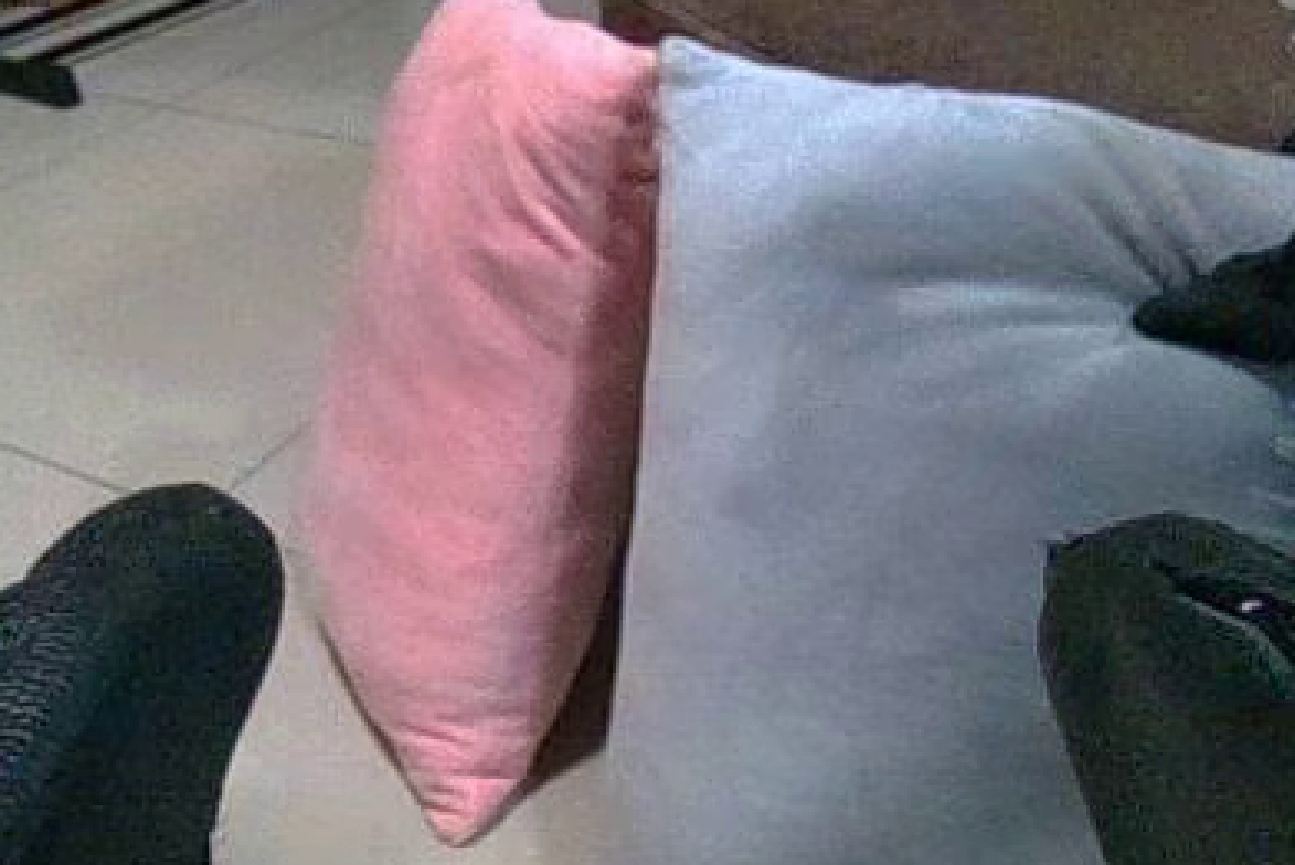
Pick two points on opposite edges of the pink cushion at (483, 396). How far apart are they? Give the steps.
Physical size ≈ 39.0 cm
Opposite edges: (417, 794), (546, 19)
Size in pixels = √((546 - 417)² + (794 - 19)²) = 786 px
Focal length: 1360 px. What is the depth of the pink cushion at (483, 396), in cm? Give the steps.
Depth = focal length · physical size / size in pixels = 1360 · 39.0 / 786 = 67.5 cm
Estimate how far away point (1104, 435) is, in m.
0.37
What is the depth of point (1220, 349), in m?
0.36
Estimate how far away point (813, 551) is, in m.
0.43
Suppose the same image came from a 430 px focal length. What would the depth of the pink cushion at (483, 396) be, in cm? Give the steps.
Depth = focal length · physical size / size in pixels = 430 · 39.0 / 786 = 21.3 cm
